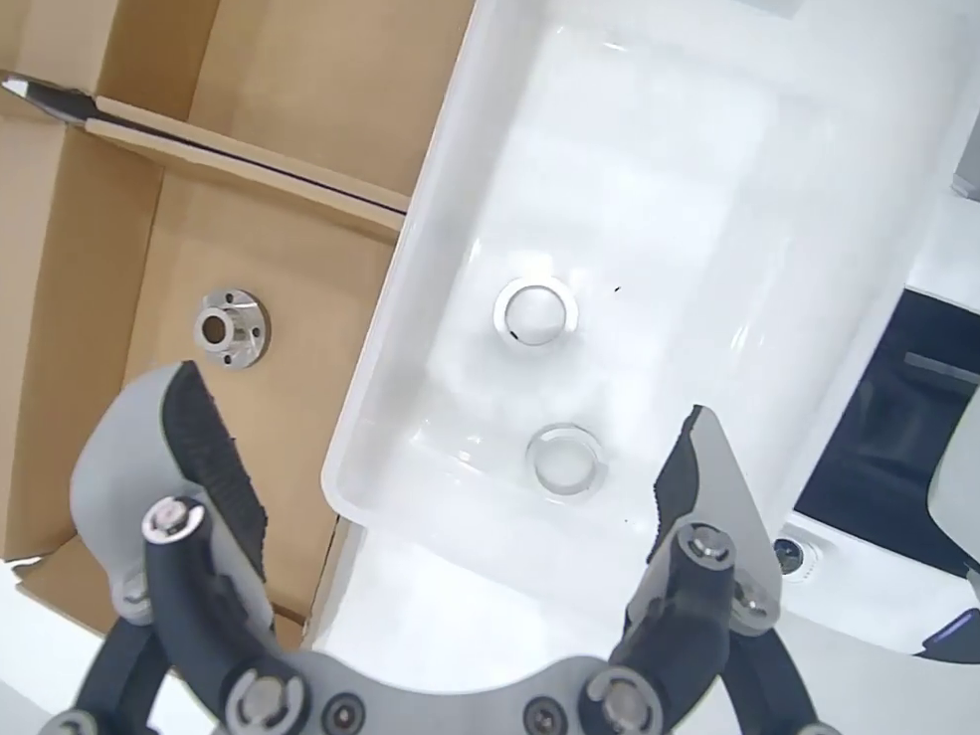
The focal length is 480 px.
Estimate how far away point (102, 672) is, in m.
0.07
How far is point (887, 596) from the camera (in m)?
0.60
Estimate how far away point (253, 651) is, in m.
0.07
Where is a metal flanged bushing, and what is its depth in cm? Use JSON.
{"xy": [232, 326], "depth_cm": 31.2}
